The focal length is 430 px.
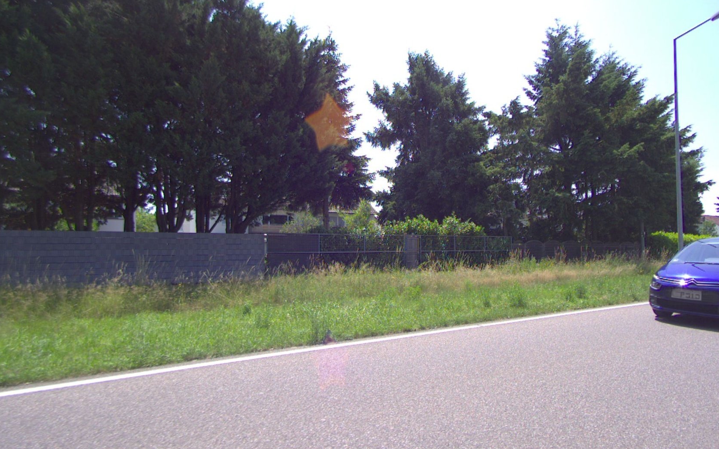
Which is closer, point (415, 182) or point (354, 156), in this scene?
point (354, 156)

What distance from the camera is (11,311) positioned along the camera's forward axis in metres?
7.21

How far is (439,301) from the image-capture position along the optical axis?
953 cm

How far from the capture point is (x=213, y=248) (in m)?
16.1

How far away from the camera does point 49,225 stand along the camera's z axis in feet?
48.2

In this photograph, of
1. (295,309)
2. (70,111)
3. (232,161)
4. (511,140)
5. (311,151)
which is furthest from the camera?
(511,140)

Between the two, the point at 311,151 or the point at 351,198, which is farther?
the point at 351,198

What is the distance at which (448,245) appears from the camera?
76.2 ft

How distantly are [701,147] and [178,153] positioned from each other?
33494 mm

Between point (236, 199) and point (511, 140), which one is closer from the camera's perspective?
point (236, 199)

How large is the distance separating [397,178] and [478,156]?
19.5 ft

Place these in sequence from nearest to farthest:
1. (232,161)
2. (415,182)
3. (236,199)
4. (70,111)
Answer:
(70,111), (232,161), (236,199), (415,182)

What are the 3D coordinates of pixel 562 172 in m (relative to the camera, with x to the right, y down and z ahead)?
(12.93, -3.19, 27.56)

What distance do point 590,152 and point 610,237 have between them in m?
9.34

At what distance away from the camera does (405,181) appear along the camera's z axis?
33270mm

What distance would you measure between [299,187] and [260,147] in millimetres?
2278

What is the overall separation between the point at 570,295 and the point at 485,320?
4.20m

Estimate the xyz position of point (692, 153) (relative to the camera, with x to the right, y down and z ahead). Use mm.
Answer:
(22927, -4653, 30029)

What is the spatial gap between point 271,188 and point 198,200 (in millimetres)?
3970

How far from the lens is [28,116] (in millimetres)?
10355

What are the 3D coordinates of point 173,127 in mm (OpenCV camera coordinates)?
(-5954, -2973, 13487)

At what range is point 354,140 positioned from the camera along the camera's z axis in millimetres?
23232

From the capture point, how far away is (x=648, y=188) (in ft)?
83.7
